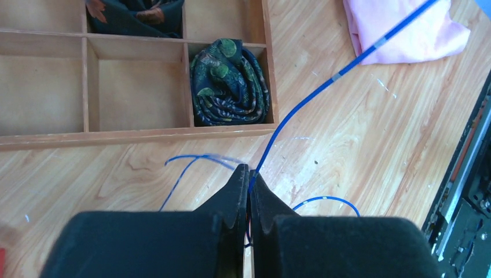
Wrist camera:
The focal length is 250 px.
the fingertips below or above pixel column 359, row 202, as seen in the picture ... above
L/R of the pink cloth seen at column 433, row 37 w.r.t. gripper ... right
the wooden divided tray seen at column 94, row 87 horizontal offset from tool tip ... 14.6 cm left
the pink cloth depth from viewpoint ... 38.8 cm
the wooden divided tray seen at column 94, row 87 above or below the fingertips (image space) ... above
